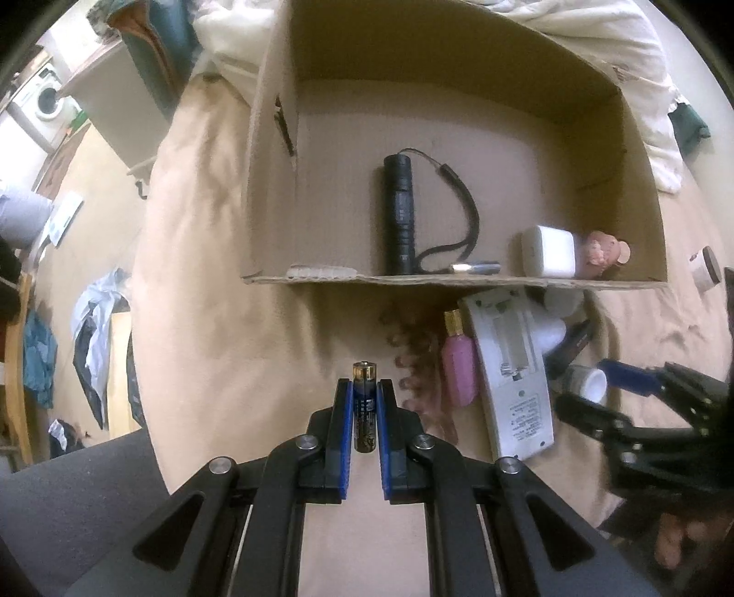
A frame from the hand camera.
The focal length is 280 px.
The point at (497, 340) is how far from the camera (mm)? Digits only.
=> 162
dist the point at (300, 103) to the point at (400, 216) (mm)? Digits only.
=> 126
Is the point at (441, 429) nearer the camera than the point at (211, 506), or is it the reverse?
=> point at (211, 506)
